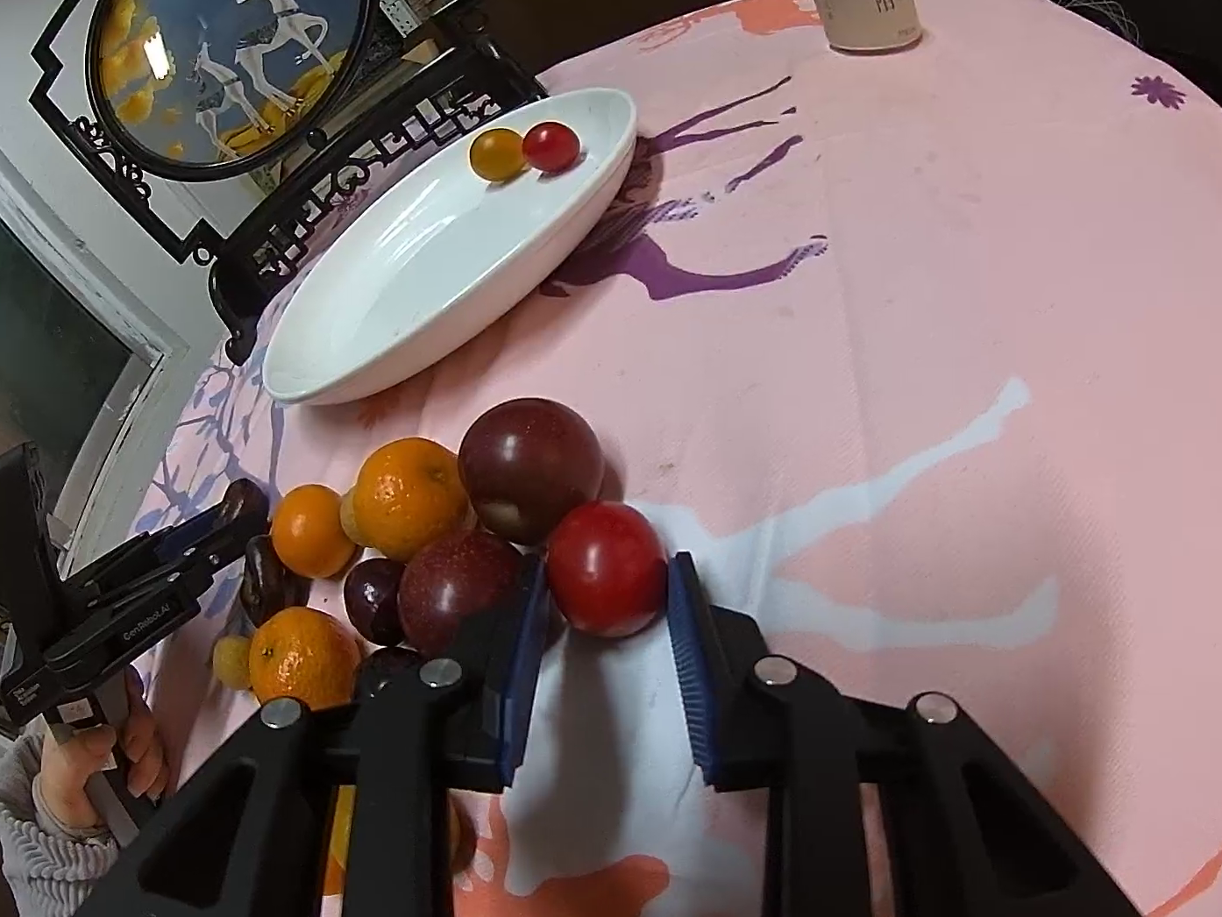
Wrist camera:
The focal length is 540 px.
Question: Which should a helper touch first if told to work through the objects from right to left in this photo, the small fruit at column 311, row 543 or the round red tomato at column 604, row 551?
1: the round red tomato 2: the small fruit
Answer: 1

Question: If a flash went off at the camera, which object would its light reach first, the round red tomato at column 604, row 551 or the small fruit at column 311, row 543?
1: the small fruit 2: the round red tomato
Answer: 2

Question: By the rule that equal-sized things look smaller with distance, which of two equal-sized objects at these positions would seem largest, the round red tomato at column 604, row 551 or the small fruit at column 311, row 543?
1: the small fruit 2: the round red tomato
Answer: 2

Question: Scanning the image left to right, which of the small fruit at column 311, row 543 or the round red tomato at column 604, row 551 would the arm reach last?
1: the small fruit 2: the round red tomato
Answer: 2

